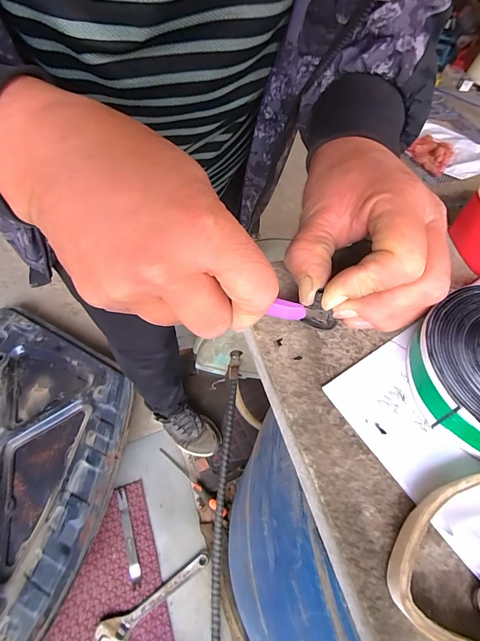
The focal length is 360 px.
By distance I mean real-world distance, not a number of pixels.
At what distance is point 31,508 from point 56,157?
3.522ft

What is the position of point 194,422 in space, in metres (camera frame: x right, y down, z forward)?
(-0.134, 0.302, 1.064)

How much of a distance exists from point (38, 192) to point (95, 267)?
4.4 cm

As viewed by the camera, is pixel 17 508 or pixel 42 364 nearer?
pixel 17 508

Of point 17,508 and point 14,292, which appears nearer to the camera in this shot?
point 17,508

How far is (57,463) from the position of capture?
1002 mm

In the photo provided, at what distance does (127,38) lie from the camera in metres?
0.182

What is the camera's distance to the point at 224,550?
0.891 m

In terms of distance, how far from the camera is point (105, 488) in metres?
0.942

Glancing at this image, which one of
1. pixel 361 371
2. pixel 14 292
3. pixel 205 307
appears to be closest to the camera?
pixel 205 307

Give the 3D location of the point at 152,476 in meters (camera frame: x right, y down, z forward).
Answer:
(-0.254, 0.449, 1.043)

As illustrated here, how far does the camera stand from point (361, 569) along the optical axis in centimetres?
15.1

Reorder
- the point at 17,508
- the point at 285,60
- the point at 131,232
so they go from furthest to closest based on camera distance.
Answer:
the point at 17,508, the point at 285,60, the point at 131,232

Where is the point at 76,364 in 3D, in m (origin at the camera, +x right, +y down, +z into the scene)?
(-0.531, 0.141, 1.166)

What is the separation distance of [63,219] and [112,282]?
0.036 metres

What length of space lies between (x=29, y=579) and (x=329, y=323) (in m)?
1.004

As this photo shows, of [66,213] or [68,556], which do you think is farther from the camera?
[68,556]

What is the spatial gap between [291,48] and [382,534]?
0.270 meters

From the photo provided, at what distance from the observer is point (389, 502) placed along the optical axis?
0.166m

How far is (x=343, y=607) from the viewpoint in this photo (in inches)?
6.62

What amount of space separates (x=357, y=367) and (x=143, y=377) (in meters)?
0.677

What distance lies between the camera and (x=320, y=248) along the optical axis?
7.91 inches

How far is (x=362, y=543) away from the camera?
156 mm
